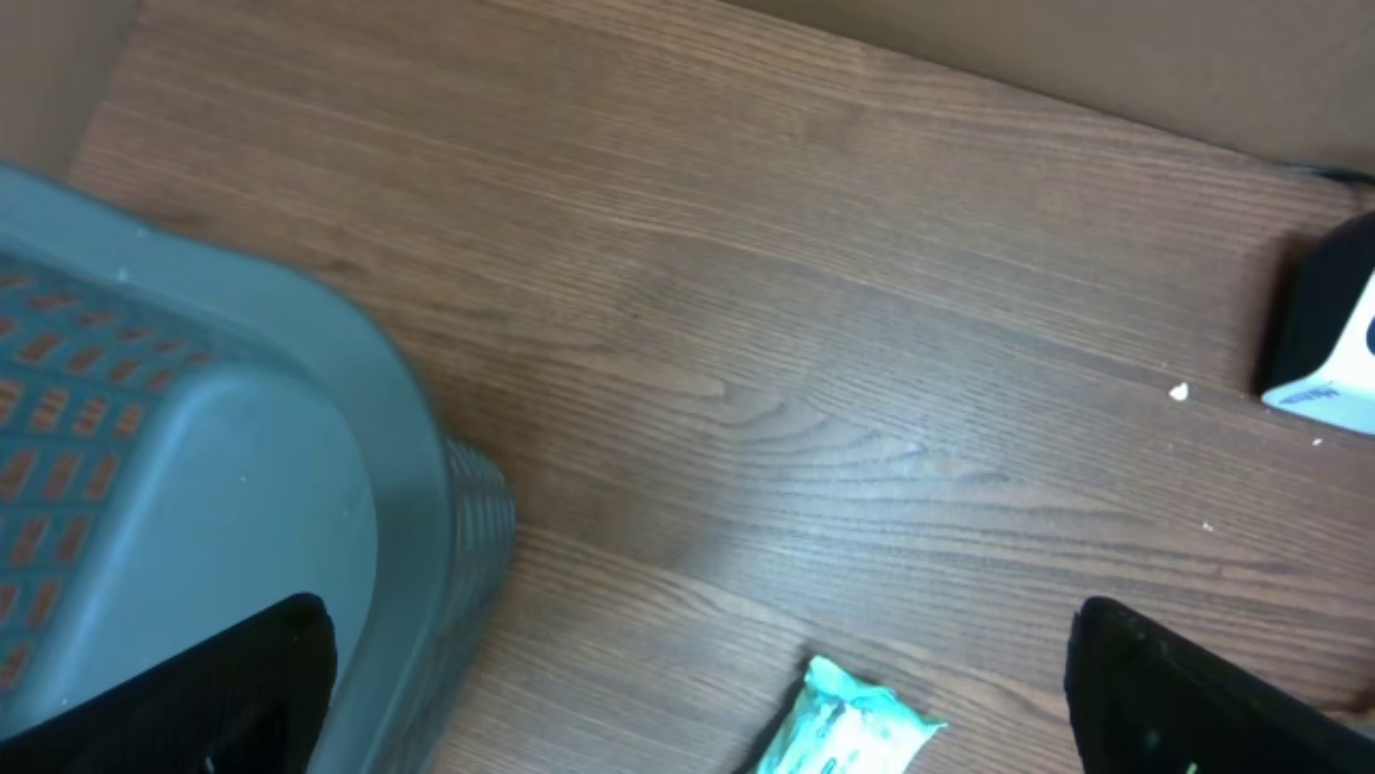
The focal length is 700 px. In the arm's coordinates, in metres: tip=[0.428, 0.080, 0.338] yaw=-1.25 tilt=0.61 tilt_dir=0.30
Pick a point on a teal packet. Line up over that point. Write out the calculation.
Teal packet: at (851, 732)
Spot straight below the gripper: (678, 524)
Gap right in the image ≈ 0.099 m
Gap up in the image ≈ -0.112 m
Image right, in the arm's axes = (cos(yaw), sin(yaw)) = (cos(-1.25), sin(-1.25)) = (0.315, -0.949)
Image up, in the arm's axes = (-sin(yaw), cos(yaw)) = (0.949, 0.315)
Move = gap right * image right + gap up * image up = 0.099 * (0.315, -0.949) + (-0.112) * (0.949, 0.315) = (-0.075, -0.129) m
Target = tip + move = (0.428, 0.080) + (-0.075, -0.129) = (0.353, -0.049) m
Distance to move = sqrt((-0.075)^2 + (-0.129)^2) = 0.149 m
Already lined up (within 0.02 m)? 0.149 >= 0.02, so no
